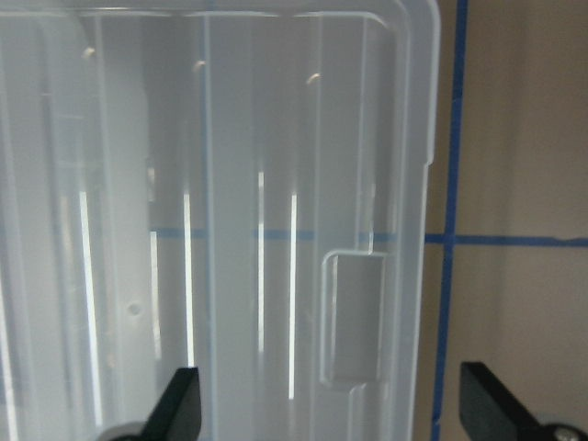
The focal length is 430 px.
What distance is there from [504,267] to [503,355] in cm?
9.4

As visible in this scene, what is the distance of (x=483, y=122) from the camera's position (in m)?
0.411

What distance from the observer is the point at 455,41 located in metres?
0.401

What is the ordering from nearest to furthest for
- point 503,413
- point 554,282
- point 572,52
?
point 503,413 < point 572,52 < point 554,282

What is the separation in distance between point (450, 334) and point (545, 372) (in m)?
0.108

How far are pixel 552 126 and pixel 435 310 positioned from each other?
0.212 metres

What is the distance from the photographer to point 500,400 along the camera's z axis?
119 millimetres

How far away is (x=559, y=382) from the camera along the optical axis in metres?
0.446

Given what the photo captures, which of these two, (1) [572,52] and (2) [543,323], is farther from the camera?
(2) [543,323]

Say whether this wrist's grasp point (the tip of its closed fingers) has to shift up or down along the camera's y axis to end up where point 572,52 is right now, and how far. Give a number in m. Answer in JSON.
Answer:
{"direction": "up", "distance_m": 0.215}

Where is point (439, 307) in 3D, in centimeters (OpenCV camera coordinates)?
(14.8, 8.9, 43.9)

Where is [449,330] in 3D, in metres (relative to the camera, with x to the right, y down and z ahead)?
(0.159, 0.114, 0.443)

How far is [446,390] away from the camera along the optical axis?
45.3 centimetres

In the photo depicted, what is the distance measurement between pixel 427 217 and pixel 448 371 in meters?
0.167

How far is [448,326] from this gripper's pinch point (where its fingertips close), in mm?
322

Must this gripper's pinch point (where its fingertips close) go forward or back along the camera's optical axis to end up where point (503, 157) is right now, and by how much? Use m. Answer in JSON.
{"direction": "forward", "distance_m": 0.255}

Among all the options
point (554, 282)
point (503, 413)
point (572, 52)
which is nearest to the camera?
point (503, 413)

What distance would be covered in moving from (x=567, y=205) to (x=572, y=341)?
0.467 feet

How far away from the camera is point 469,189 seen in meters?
0.421

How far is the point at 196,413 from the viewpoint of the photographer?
0.140 m

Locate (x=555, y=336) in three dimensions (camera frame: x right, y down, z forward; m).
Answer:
(0.267, 0.120, 0.439)

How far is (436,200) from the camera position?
16.68 inches

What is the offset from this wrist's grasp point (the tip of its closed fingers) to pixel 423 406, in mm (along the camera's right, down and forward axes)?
(124, 141, 296)

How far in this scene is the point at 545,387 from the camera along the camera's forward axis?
1.467 feet

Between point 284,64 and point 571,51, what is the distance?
10.64 inches

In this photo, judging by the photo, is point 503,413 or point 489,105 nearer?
point 503,413

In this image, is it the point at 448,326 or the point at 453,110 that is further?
the point at 448,326
